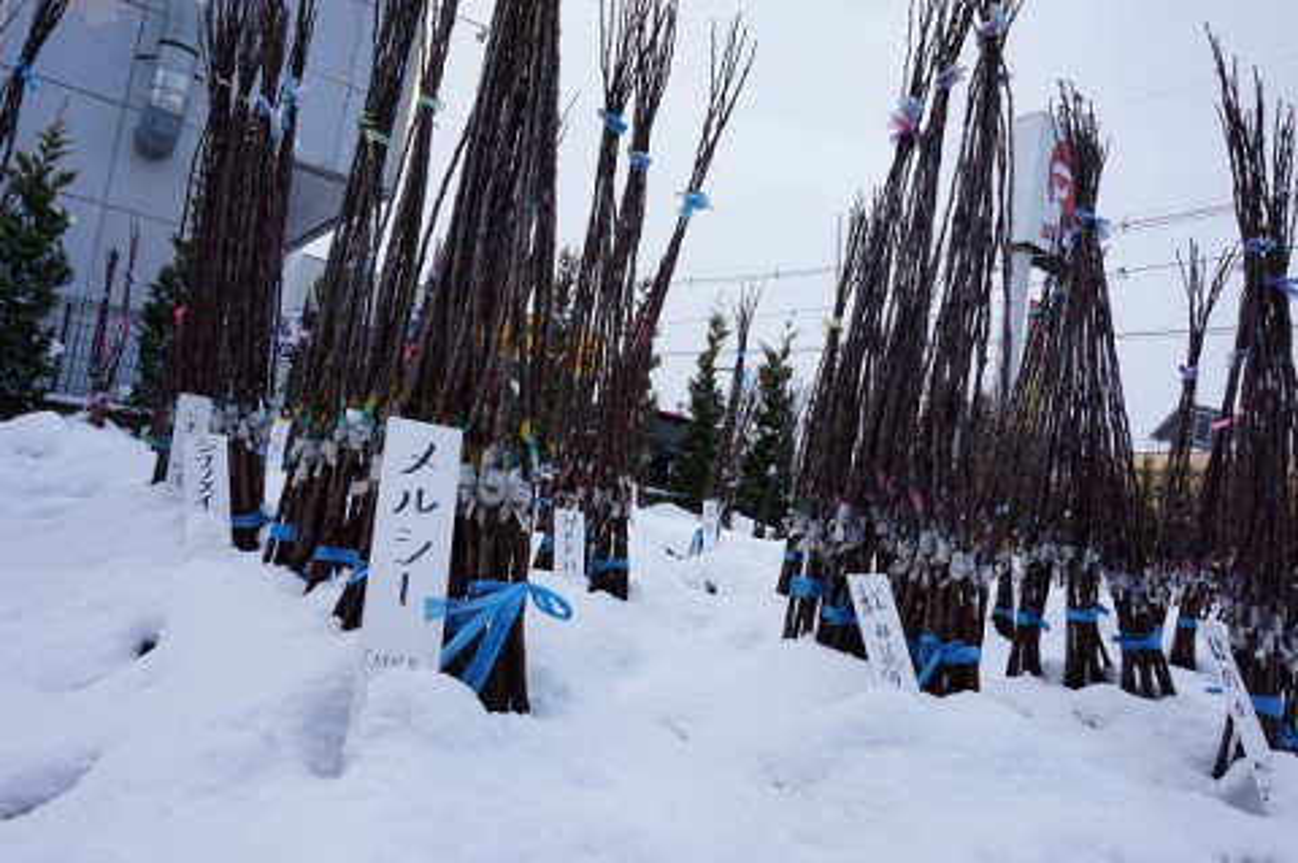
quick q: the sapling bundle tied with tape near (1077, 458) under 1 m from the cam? No.
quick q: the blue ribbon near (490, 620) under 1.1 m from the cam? No.
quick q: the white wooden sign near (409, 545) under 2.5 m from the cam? Yes.
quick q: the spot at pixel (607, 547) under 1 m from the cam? No.
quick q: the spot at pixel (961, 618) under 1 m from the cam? No.
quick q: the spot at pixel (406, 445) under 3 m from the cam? Yes.
